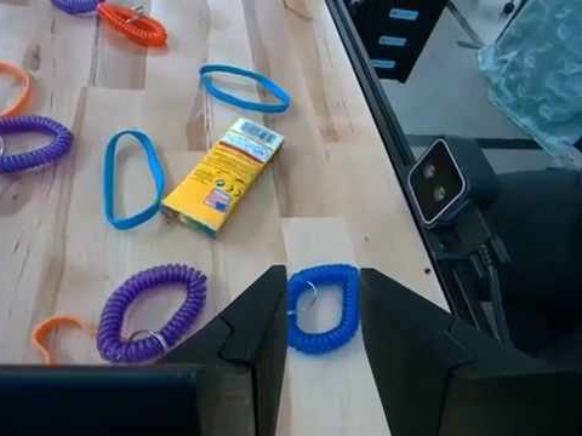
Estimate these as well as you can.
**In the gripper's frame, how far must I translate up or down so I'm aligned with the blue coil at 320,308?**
2.6 inches down.

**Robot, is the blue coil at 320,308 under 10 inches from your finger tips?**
Yep.

